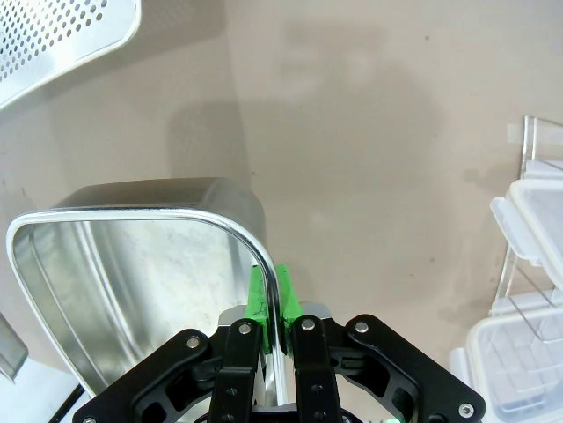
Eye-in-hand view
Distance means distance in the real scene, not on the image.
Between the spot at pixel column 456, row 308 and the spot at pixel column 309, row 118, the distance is 26 cm.
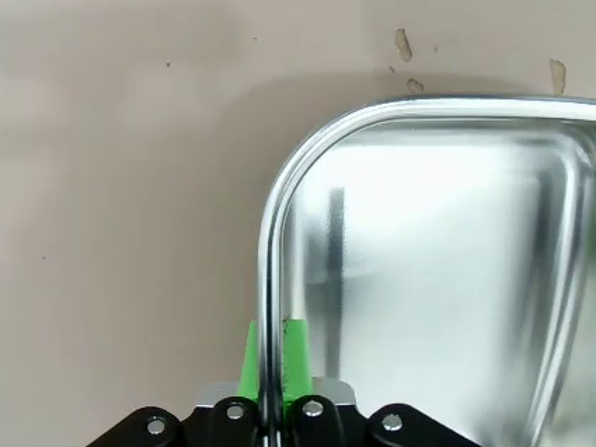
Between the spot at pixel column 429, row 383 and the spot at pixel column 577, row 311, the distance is 6 cm.
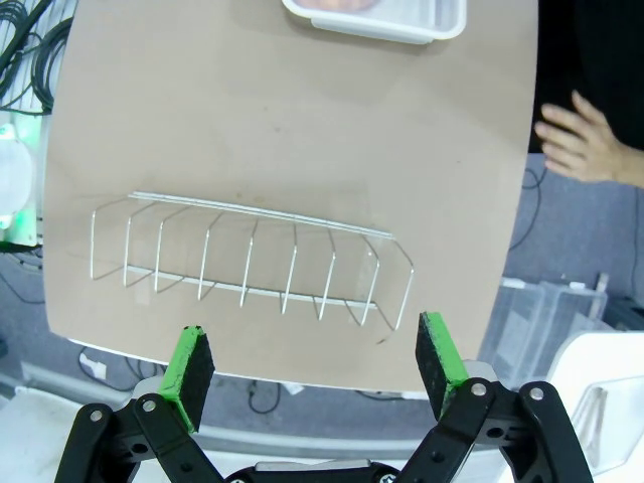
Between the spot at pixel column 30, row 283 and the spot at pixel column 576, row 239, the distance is 248 cm.
